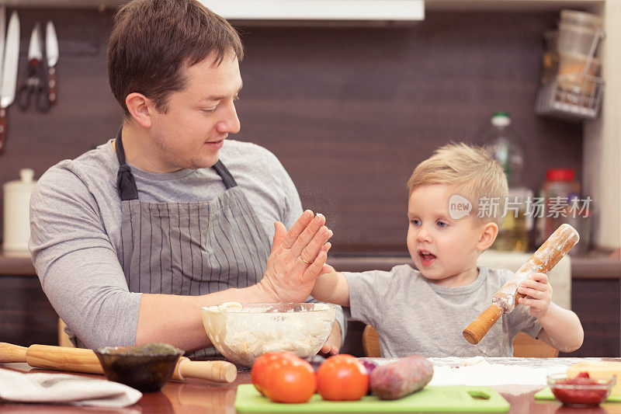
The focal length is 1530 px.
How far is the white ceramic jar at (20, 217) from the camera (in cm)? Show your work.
Opposite edges: (20, 169), (18, 255)
Real size ≈ 22.0 cm
Size in pixels = √((20 − 18)² + (255 − 169)²) = 86 px
Depth = focal length × real size ÷ size in pixels = 1530 × 22.0 ÷ 86 = 391.4 cm
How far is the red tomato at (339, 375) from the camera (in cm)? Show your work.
Opposite edges: (316, 378), (369, 378)
Real size ≈ 6.9 cm
Size in pixels = 369 − 316 = 53 px
Depth = focal length × real size ÷ size in pixels = 1530 × 6.9 ÷ 53 = 199.2 cm
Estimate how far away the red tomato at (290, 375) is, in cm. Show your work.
Opposite edges: (264, 378), (316, 378)
Real size ≈ 6.8 cm
Size in pixels = 316 − 264 = 52 px
Depth = focal length × real size ÷ size in pixels = 1530 × 6.8 ÷ 52 = 200.1 cm
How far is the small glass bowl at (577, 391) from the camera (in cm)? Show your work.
Opposite edges: (547, 383), (615, 383)
Real size ≈ 8.9 cm
Size in pixels = 615 − 547 = 68 px
Depth = focal length × real size ÷ size in pixels = 1530 × 8.9 ÷ 68 = 200.2 cm
